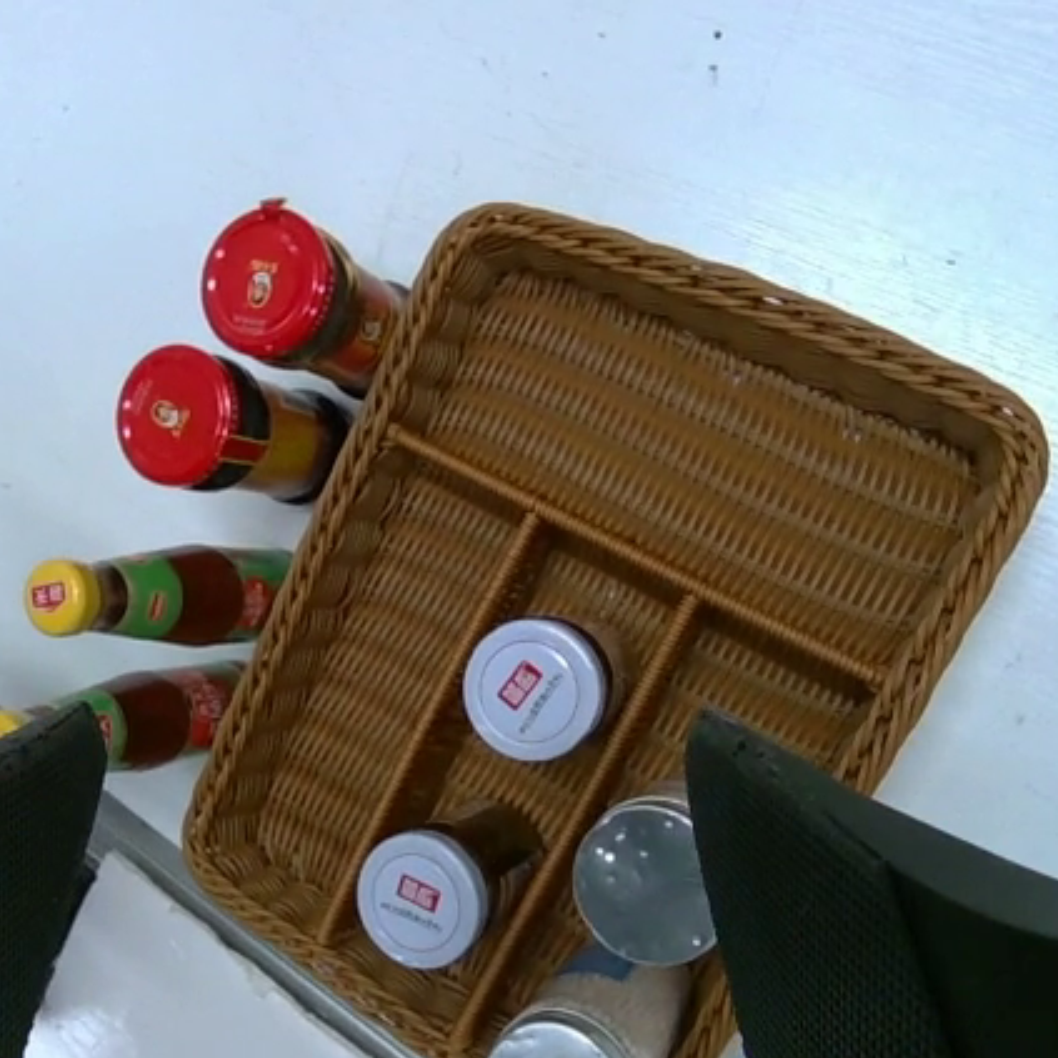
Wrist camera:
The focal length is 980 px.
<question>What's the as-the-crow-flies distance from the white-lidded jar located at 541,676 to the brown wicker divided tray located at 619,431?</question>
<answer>0.154m.</answer>
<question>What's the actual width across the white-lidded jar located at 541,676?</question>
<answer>0.066m.</answer>
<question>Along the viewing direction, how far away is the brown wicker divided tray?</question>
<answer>0.502m.</answer>
